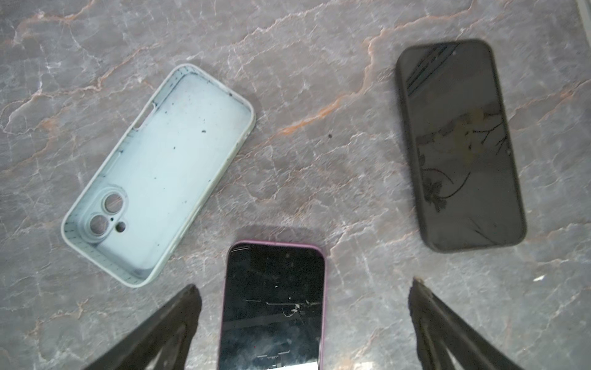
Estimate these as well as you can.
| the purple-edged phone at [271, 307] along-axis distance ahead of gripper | 31 millimeters. |
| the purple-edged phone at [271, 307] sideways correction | 21 millimeters left. |
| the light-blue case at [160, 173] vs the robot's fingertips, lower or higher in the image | Higher. |
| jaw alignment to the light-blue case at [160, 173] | 108 millimeters left, 18 millimeters up. |
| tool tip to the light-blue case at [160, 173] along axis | 84 millimeters. |
